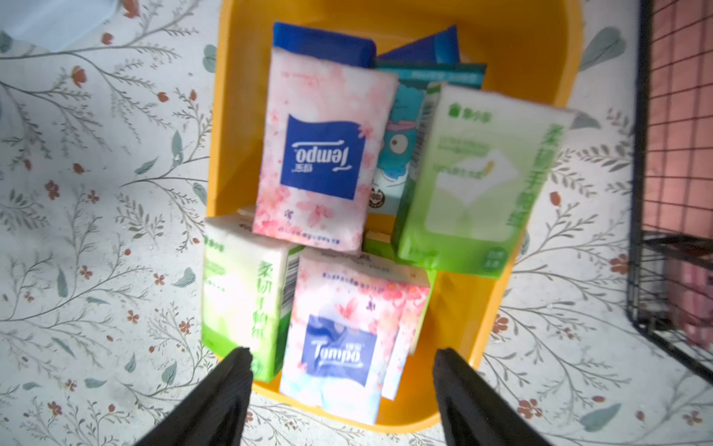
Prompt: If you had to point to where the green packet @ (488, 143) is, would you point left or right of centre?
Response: right

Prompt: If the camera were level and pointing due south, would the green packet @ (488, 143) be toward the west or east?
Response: west

